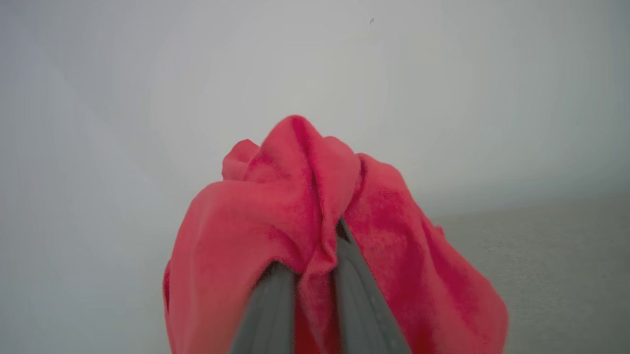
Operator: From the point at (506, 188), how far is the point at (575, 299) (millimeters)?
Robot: about 248 millimeters
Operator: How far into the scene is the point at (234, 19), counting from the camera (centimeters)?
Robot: about 40 centimeters
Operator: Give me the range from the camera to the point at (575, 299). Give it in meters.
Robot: about 0.31 meters
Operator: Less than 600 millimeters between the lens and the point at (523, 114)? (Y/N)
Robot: Y
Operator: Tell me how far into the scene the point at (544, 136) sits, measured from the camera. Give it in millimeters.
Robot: about 427 millimeters
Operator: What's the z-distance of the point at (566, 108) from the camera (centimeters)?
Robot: about 39 centimeters
